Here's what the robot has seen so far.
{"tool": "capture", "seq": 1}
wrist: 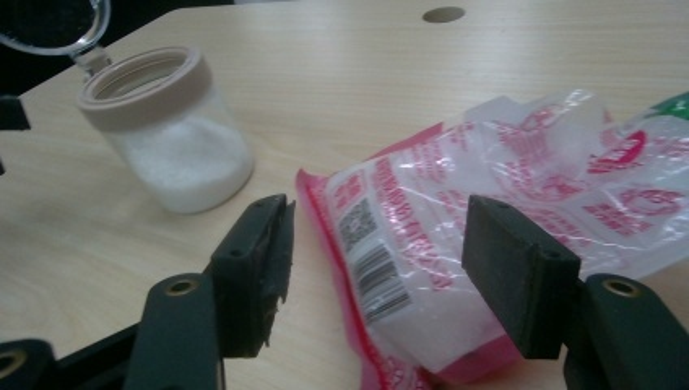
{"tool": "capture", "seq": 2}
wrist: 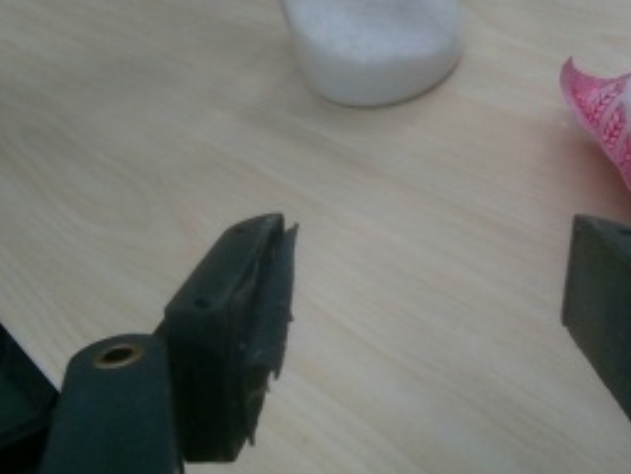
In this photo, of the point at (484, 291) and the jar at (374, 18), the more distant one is the jar at (374, 18).
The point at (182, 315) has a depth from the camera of 70 mm.
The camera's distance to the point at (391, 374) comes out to 162 mm.
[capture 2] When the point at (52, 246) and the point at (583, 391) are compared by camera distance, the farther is the point at (52, 246).
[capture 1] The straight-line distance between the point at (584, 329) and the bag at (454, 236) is 79 mm.
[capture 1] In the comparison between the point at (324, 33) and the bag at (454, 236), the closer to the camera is the bag at (454, 236).
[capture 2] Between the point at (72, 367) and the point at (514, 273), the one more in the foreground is the point at (72, 367).
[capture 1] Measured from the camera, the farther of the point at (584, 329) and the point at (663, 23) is the point at (663, 23).
